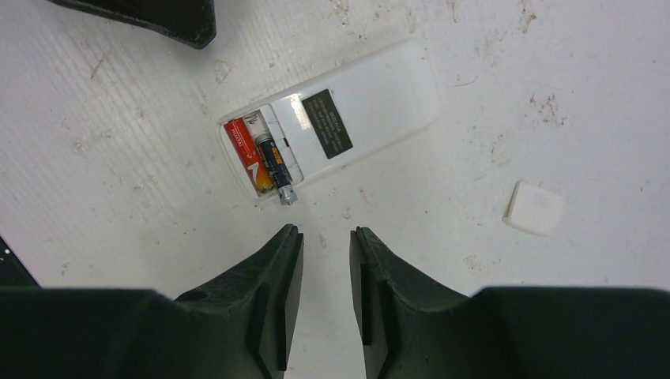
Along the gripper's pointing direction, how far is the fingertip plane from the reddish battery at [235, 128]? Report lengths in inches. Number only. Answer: 2.6
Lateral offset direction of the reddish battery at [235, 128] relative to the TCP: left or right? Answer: left
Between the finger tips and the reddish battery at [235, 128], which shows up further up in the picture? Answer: the reddish battery at [235, 128]
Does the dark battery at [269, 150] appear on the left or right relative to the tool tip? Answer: left
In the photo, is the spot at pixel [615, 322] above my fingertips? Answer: no
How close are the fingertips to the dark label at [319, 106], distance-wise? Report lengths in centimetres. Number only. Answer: 7.9
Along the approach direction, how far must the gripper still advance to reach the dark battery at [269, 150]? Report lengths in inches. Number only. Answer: 2.3
